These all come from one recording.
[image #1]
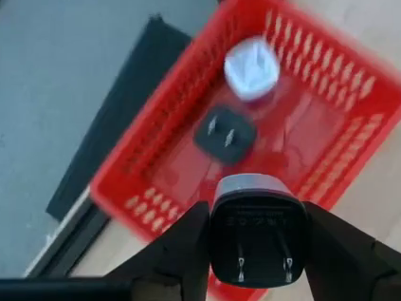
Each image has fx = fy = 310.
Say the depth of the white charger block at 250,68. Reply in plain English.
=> 7.1 inches, roughly.
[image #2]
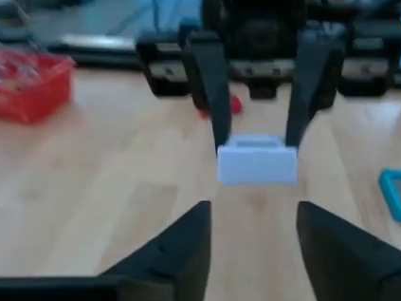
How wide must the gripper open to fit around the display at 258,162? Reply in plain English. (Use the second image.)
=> The display at 258,162: about 1.3 inches.
